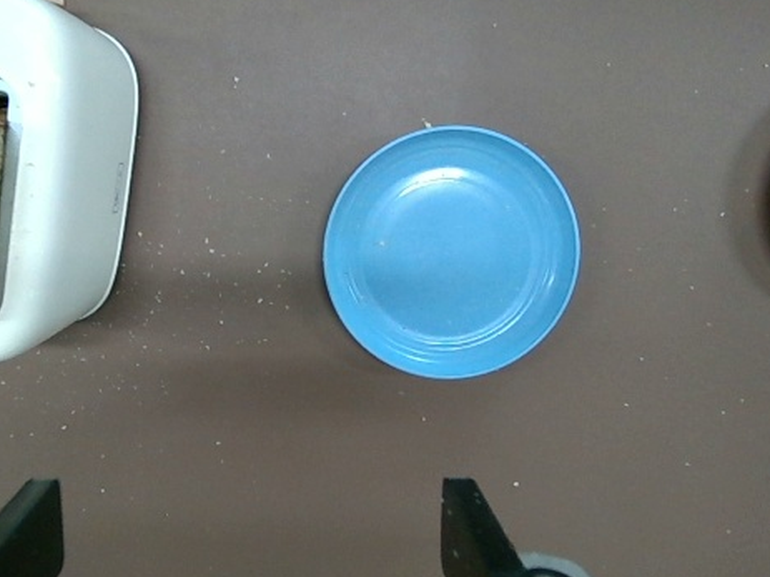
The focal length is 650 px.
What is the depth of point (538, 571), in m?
0.107
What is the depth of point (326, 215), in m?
0.521
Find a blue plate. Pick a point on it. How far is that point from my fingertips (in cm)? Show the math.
Where the fingertips would meet: pixel (254, 491), depth ≈ 16.4 cm
Blue plate: pixel (453, 241), depth ≈ 51.6 cm
Ahead = object depth − fingertip depth = 51.6 − 16.4 = 35.2 cm
Right of the fingertips ≈ 13.7 cm
Down from the fingertips ≈ -6.7 cm
Distance = √(ahead² + right² + down²) = √(35.2² + 13.7² + (-6.7)²) = 38.4 cm
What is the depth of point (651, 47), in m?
0.504
